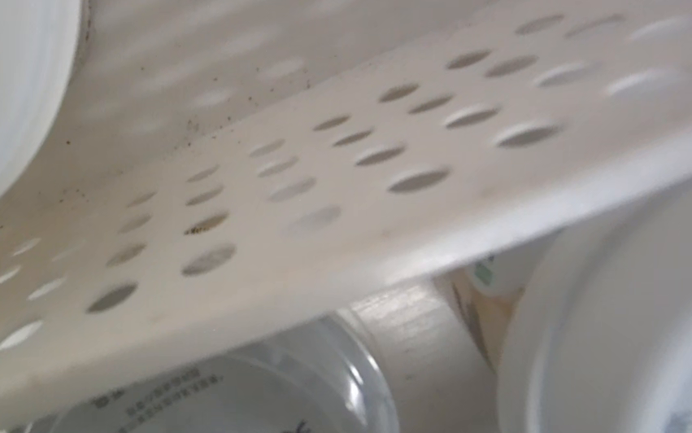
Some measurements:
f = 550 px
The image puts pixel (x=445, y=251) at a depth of 7 centimeters.
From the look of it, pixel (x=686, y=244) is 9 centimeters from the camera.
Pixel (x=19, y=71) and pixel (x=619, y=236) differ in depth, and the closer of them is pixel (x=19, y=71).
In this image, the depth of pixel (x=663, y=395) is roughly 8 centimeters.
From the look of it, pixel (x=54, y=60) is 6 centimeters from the camera.
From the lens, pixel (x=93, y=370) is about 6 centimeters away.
